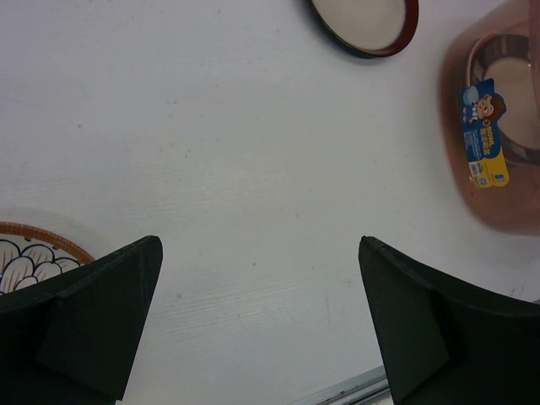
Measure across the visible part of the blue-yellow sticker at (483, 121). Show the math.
Real span ≈ 14.2 cm
Endpoints: (482, 81), (486, 187)
Span in the image = √((486 − 482)² + (187 − 81)²) = 106 px
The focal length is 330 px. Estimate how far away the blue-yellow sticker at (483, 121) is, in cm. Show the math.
Depth = focal length × real span ÷ span in the image = 330 × 14.2 ÷ 106 = 44.2 cm
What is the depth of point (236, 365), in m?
0.34
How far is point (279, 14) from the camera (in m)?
0.41
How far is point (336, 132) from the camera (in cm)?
42.3
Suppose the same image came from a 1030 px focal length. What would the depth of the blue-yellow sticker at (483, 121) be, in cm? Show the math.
Depth = focal length × real span ÷ span in the image = 1030 × 14.2 ÷ 106 = 138.0 cm
